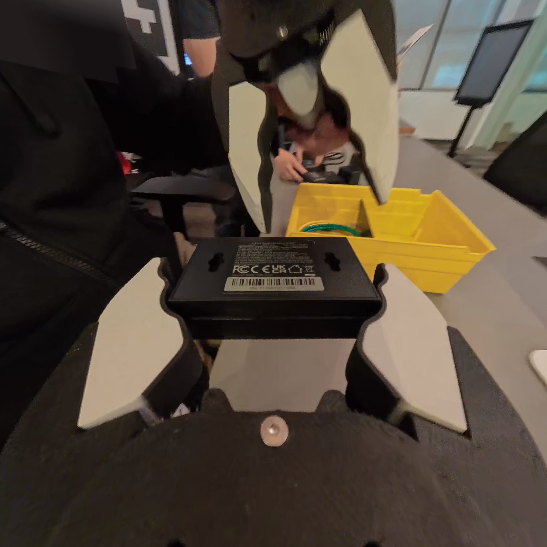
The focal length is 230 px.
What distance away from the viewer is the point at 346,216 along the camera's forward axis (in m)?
0.52

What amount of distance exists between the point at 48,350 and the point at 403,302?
0.26m

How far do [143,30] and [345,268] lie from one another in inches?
30.11

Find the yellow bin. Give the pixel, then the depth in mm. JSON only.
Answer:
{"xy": [429, 257], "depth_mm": 339}

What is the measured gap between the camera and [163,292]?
9.4cm

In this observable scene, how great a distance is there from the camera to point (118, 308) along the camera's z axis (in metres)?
0.09

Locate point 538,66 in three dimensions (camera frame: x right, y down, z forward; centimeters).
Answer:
(382.1, -298.0, 330.4)

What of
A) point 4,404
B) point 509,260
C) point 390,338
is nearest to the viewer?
point 390,338

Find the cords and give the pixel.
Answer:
(330, 228)

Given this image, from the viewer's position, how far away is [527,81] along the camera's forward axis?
337.5 centimetres

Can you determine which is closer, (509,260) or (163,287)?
(163,287)

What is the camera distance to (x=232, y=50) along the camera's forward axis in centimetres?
13.8

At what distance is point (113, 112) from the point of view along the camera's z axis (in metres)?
0.29

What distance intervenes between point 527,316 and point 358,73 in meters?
0.46

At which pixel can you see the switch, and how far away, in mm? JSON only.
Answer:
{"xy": [273, 275], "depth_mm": 100}

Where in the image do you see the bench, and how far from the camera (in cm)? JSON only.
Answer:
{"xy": [488, 310], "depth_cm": 36.5}

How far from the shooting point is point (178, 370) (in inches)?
2.60

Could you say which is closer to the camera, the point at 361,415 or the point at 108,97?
the point at 361,415

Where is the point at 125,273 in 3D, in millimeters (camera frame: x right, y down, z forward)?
(-157, 0, 243)

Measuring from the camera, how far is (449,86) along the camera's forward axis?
3.79m

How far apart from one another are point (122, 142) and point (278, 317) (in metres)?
0.38
